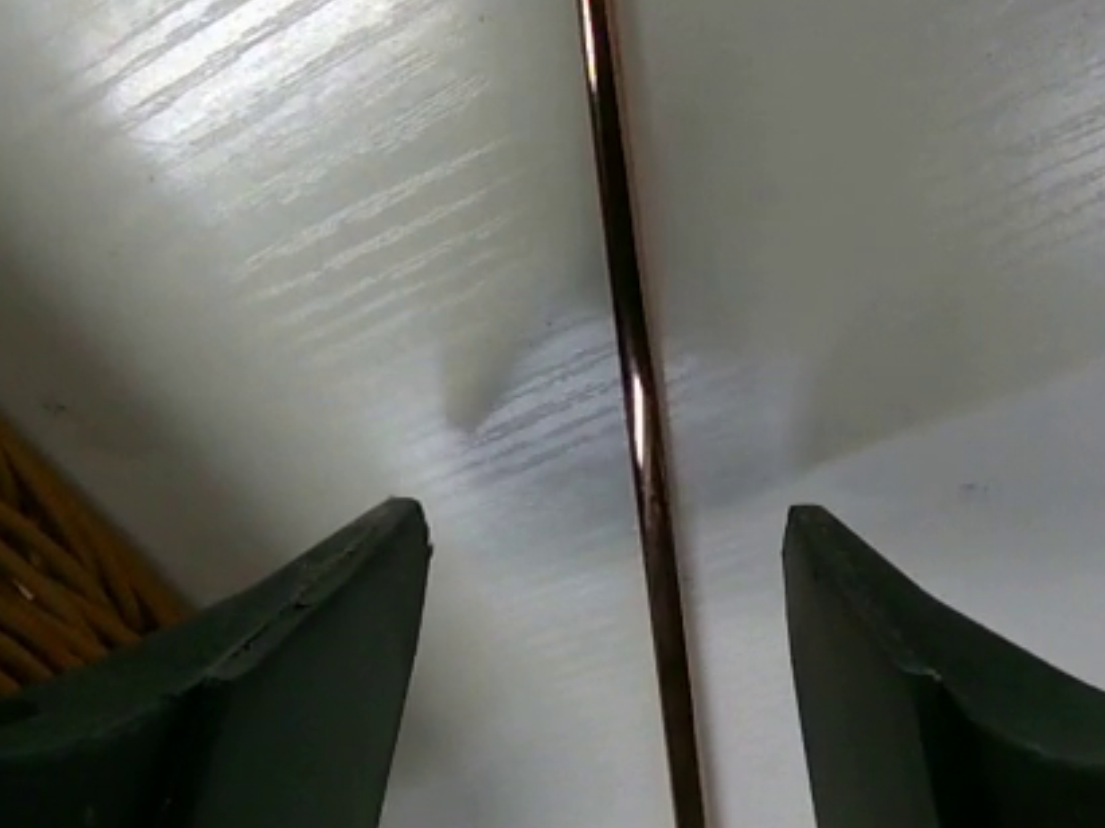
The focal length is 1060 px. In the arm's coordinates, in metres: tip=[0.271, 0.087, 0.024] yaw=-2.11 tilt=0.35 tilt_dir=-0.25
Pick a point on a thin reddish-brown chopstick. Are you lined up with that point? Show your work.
Thin reddish-brown chopstick: pixel (646, 412)
Going straight down, the gripper lands at: (611, 480)
Error right in the image ≈ 0.005 m
Error up in the image ≈ 0.013 m
Image right, in the arm's axes = (cos(yaw), sin(yaw)) = (cos(-2.11), sin(-2.11)) = (-0.513, -0.858)
Image up, in the arm's axes = (-sin(yaw), cos(yaw)) = (0.858, -0.513)
Move = error right × image right + error up × image up = 0.005 × (-0.513, -0.858) + 0.013 × (0.858, -0.513) = (0.009, -0.011) m
Goal = tip + move = (0.271, 0.087) + (0.009, -0.011) = (0.280, 0.076) m
Length of the move = √(0.009² + (-0.011)²) = 0.014 m
Lined up (within 0.02 m)? 0.014 < 0.02, so yes
